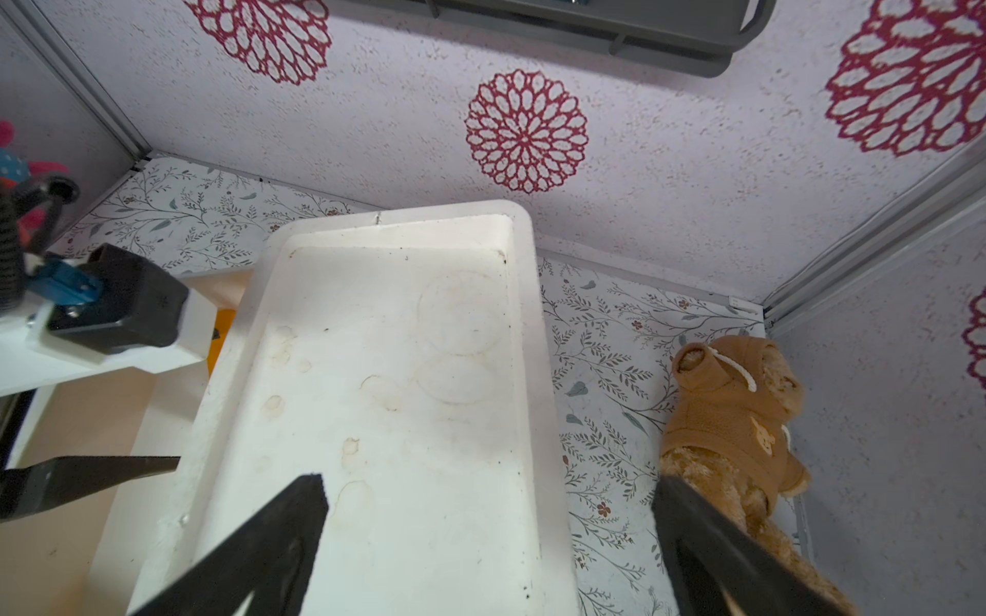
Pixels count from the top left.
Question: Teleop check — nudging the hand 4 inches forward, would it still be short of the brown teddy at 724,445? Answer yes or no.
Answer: yes

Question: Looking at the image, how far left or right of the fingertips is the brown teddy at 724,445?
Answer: 24.0 centimetres right

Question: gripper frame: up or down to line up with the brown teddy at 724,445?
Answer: down

